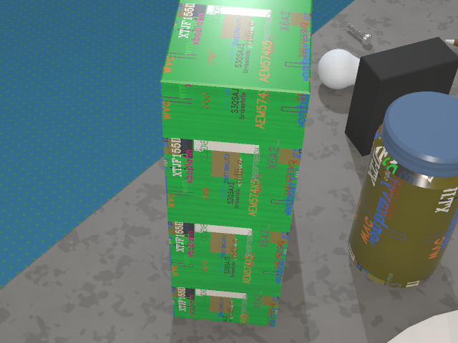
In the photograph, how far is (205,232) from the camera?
378 millimetres

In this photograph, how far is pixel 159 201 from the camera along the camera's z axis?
0.509 meters

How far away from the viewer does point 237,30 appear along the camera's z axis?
12.84 inches

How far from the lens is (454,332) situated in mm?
430

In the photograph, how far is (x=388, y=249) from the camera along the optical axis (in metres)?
0.434

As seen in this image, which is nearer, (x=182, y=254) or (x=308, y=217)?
(x=182, y=254)

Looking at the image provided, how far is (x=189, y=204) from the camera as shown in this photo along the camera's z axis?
14.22 inches

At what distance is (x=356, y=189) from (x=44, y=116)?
115.1cm

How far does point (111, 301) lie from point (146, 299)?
0.85 inches

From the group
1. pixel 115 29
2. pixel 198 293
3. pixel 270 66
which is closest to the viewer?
pixel 270 66

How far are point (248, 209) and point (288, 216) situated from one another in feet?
0.068

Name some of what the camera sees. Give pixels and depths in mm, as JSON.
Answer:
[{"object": "jar", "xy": [408, 192], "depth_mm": 393}]

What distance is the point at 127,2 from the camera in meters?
1.843

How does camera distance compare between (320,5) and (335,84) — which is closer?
(335,84)

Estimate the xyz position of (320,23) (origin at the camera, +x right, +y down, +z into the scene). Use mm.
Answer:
(233, -374, 1806)

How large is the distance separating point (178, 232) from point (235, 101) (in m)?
0.101

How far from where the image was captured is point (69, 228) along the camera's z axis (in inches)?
53.30

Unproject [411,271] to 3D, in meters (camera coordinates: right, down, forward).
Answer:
(0.113, 0.062, 0.445)
